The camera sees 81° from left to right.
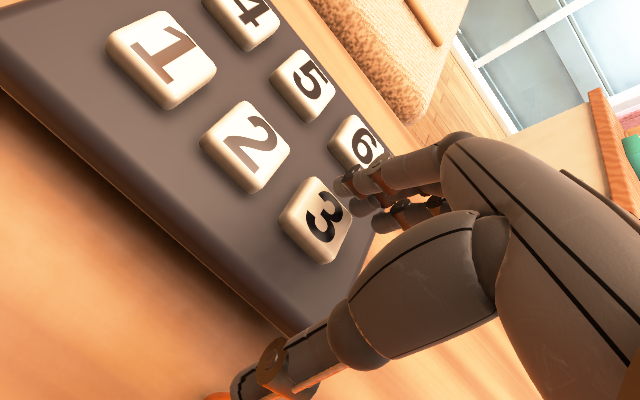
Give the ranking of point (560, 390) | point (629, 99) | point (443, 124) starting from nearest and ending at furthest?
point (560, 390) → point (443, 124) → point (629, 99)

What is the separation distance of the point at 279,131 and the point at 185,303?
0.318 ft

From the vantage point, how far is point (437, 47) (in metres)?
1.006

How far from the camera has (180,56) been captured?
159 millimetres

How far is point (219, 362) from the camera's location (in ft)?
0.566

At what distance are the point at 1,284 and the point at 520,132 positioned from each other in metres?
2.389

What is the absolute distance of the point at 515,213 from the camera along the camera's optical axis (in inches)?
2.94

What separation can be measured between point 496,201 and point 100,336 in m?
0.148

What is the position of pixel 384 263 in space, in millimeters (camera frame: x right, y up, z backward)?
(15, -14, -85)

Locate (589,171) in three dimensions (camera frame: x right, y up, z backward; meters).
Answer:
(1.115, 0.118, -1.560)

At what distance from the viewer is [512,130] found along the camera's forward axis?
3.099m

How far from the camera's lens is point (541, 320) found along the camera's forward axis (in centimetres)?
6.0

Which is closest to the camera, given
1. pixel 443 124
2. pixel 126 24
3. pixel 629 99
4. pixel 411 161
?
pixel 411 161

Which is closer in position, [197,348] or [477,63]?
[197,348]

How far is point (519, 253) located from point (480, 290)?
11 mm

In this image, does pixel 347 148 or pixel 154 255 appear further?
pixel 347 148

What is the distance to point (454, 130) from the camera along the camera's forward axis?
2424mm

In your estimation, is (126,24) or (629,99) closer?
(126,24)

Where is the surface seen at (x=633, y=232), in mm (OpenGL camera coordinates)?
(53, -6, -64)

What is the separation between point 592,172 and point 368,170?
1.774 meters

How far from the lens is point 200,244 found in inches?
6.11

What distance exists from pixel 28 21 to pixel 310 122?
0.132 metres

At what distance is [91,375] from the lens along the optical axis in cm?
13.9
